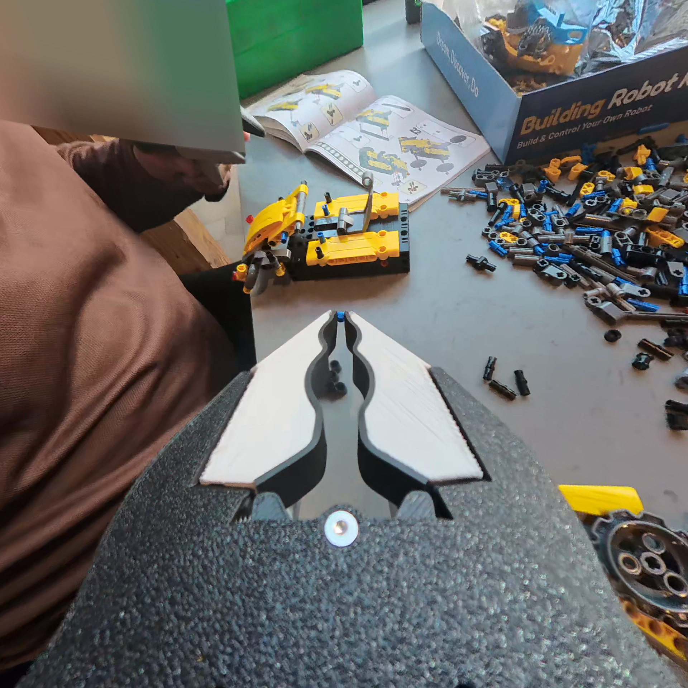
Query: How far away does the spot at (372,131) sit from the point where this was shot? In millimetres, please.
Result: approximately 334 millimeters
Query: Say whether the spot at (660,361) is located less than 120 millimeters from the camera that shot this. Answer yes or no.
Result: no
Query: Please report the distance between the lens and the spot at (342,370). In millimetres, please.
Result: approximately 214 millimeters
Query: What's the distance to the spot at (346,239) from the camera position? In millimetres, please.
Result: approximately 231 millimeters
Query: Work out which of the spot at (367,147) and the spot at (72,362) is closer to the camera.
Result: the spot at (72,362)
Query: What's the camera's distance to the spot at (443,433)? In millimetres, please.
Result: approximately 75 millimeters
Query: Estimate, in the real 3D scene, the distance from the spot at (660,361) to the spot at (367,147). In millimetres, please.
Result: approximately 322 millimeters
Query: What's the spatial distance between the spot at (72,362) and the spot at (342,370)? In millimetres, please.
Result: approximately 190 millimeters
